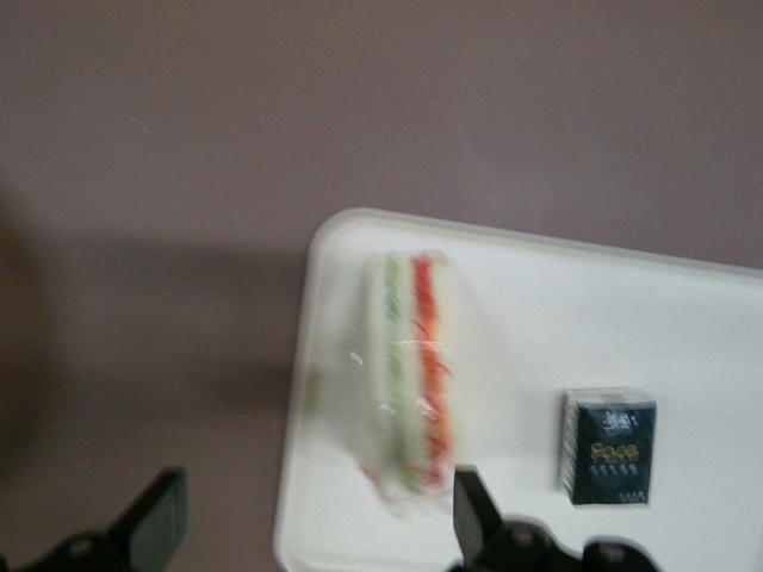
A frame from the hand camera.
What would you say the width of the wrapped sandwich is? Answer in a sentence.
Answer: A gripper closing on the wrapped sandwich needs an opening of about 50 mm.
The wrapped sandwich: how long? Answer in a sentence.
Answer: At its longest, the wrapped sandwich measures roughly 140 mm.
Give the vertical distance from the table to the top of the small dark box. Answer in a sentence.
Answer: The top of the small dark box is 31 mm above the table.
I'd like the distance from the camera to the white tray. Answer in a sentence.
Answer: From the lens, the white tray is about 313 mm away.
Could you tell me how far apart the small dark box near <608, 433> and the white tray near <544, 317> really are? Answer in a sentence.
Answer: A string stretched from the small dark box near <608, 433> to the white tray near <544, 317> would measure 83 mm.
